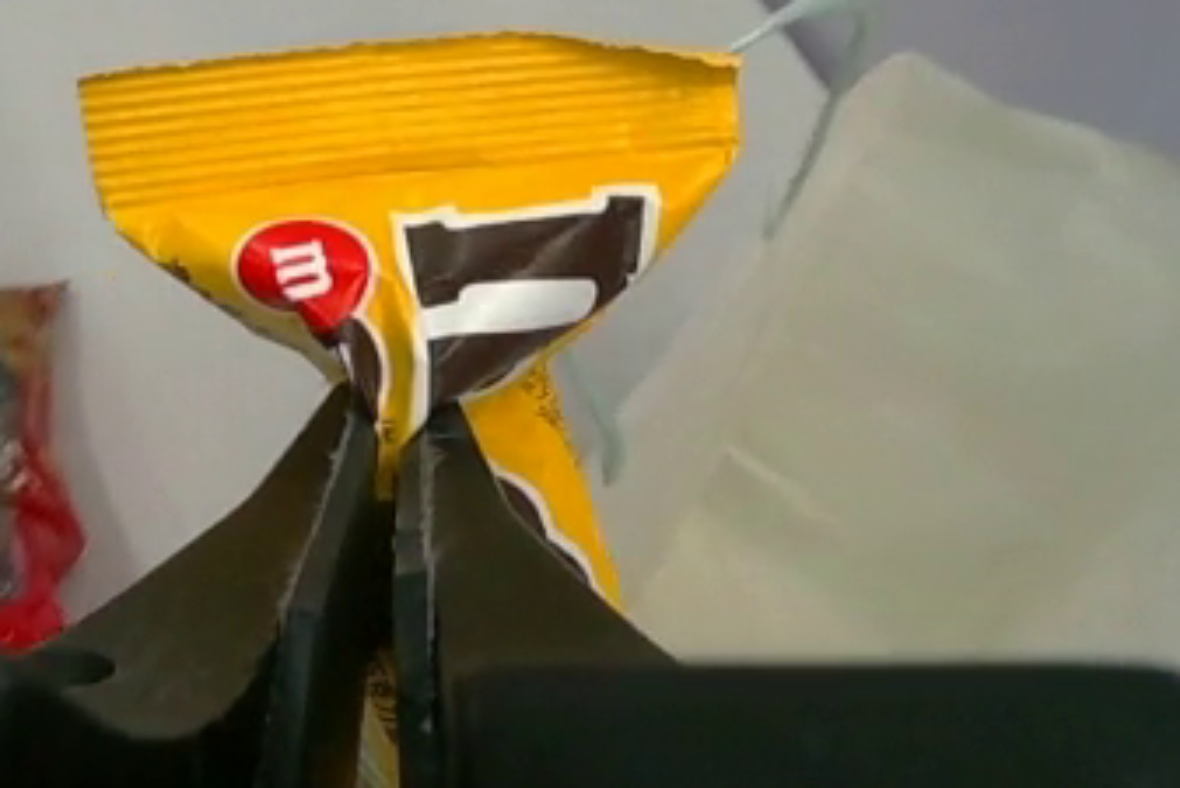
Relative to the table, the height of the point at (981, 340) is 7.3in.
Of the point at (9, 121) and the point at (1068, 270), the point at (9, 121) is lower.
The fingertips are 14.8in off the table.
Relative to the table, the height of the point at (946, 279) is 8.1in.
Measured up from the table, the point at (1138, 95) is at 5.3in.
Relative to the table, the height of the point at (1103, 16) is 5.8in.
